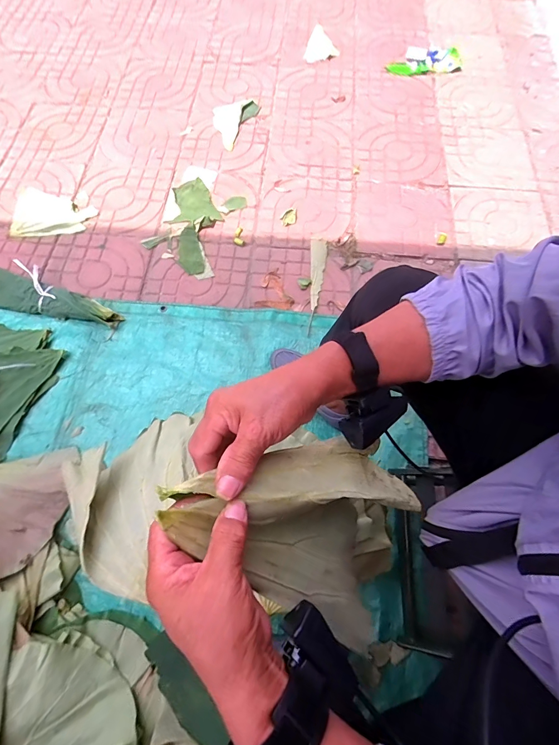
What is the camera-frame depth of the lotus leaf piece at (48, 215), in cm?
115.0
